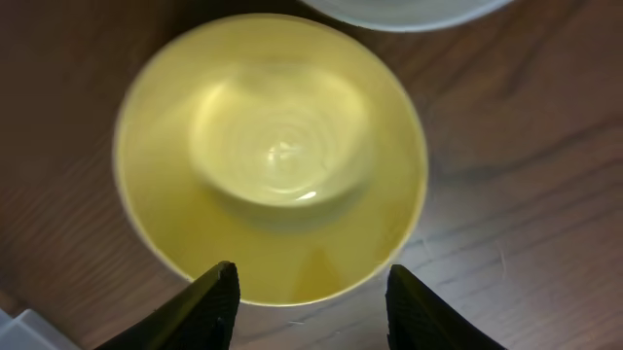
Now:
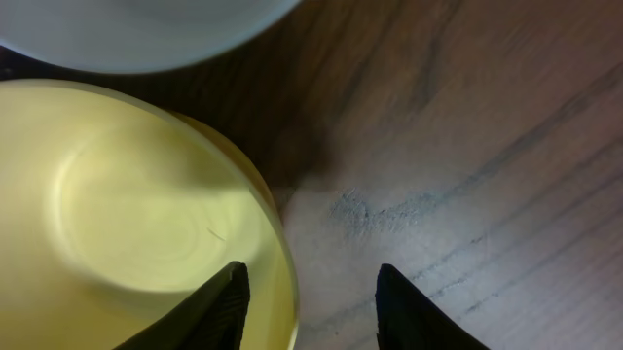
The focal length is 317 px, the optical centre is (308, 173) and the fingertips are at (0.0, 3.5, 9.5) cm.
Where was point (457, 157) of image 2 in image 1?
[517, 141]
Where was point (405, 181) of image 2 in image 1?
[472, 151]
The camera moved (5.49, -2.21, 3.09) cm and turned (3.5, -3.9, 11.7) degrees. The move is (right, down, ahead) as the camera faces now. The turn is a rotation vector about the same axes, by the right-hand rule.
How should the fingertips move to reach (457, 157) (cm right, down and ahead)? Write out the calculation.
Match in image 1: (517, 141)
Lens distortion: small
Without the rotation = (517, 141) rotated by (-3.5, 3.9, -11.7) degrees = (538, 114)
Shift in x = 538 - 457 = 81 px
Pixels from centre = 538 - 308 = 230 px
Depth = (focal length × move right - pixels from centre × move ahead) / shift = (317 × 5.49 - 230 × 3.09) / 81 = (1740.33 - 710.7) / 81 = 1029.63 / 81 = 12.7 cm
Right of the camera = (x - centre x) × depth / focal length = (457 - 308) × 12.7 / 317 = 6.0 cm
Down from the camera = (y - centre y) × depth / focal length = (157 - 173) × 12.7 / 317 = -0.6 cm
Offset = (right, down, depth) - fingertips = (6.0, -0.6, 12.7) - (0.0, 3.5, 9.5) = (6.0, -4.1, 3.2) cm
Is that point where the fingertips would close? no
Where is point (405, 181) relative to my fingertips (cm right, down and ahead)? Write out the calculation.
Match in image 1: (472, 151)
Lens distortion: small
Without the rotation = (472, 151) rotated by (-3.5, 3.9, -11.7) degrees = (493, 134)
Shift in x = 493 - 405 = 88 px
Pixels from centre = 493 - 308 = 185 px
Depth = (focal length × move right - pixels from centre × move ahead) / shift = (317 × 5.49 - 185 × 3.09) / 88 = (1740.33 - 571.65) / 88 = 1168.68 / 88 = 13.3 cm
Right of the camera = (x - centre x) × depth / focal length = (405 - 308) × 13.3 / 317 = 4.1 cm
Down from the camera = (y - centre y) × depth / focal length = (181 - 173) × 13.3 / 317 = 0.3 cm
Offset = (right, down, depth) - fingertips = (4.1, 0.3, 13.3) - (0.0, 3.5, 9.5) = (4.1, -3.2, 3.8) cm
Is that point where the fingertips would close? no
